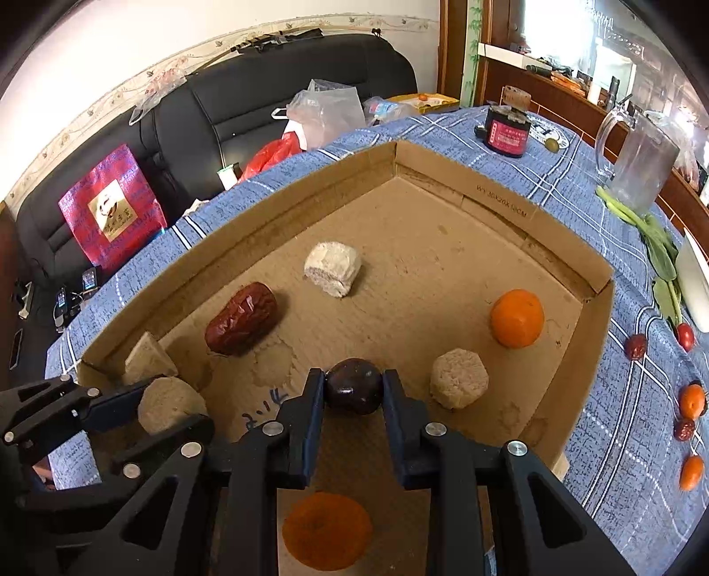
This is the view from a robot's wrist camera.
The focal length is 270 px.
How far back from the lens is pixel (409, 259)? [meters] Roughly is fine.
0.17 m

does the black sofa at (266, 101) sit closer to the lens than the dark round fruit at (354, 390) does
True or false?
false

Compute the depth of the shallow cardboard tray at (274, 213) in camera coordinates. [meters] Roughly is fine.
0.17 m

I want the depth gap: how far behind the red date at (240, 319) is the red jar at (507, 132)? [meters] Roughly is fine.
0.11 m

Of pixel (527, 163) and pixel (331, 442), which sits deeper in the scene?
pixel (527, 163)

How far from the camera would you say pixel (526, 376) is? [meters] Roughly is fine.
0.13 m

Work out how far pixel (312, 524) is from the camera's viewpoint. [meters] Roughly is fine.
0.08 m

